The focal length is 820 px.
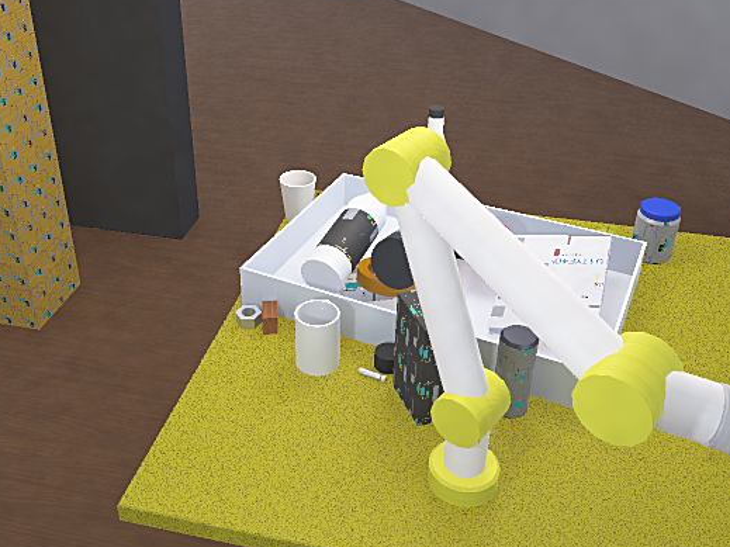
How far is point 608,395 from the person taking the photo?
0.695 m

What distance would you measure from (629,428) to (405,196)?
335 millimetres

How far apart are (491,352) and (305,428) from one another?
0.298m

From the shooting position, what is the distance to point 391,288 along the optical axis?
135.4cm

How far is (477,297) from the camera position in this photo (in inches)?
56.89

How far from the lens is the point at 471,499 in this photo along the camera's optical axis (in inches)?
41.42

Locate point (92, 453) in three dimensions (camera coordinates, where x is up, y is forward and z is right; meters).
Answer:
(-0.437, 1.978, -0.663)

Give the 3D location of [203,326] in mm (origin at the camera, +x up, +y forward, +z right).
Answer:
(-158, 2405, -479)

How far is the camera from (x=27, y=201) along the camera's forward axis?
2202 millimetres

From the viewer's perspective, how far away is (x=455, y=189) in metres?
0.855

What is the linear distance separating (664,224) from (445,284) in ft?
2.390

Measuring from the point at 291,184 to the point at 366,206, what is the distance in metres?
0.273

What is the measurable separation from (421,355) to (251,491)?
28.6 cm

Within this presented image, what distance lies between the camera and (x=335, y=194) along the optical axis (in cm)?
165.5

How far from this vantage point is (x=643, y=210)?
1.518 m

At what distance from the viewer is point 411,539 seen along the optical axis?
1020 millimetres

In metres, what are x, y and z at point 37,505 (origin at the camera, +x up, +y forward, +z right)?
(-0.524, 1.843, -0.741)
